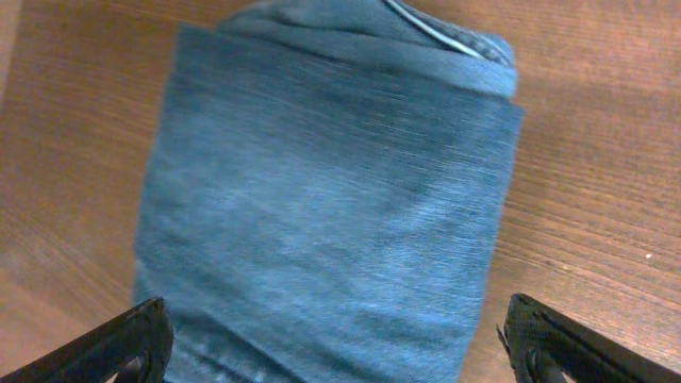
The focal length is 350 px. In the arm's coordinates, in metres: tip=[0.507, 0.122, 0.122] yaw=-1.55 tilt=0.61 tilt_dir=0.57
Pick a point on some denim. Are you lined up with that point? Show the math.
Denim: pixel (367, 228)
Going straight down, the gripper lands at: (395, 269)
Error right in the image: about -0.014 m
Error up in the image: about 0.020 m
Image right, in the arm's axes = (cos(yaw), sin(yaw)) = (cos(-1.55), sin(-1.55)) = (0.021, -1.000)
Image up, in the arm's axes = (-sin(yaw), cos(yaw)) = (1.000, 0.021)
Move = error right * image right + error up * image up = -0.014 * (0.021, -1.000) + 0.020 * (1.000, 0.021) = (0.020, 0.014) m
New position = tip + move = (0.507, 0.122) + (0.020, 0.014) = (0.527, 0.136) m
Distance to move = sqrt(0.020^2 + 0.014^2) = 0.024 m
Lined up (within 0.02 m)? 0.024 >= 0.02, so no
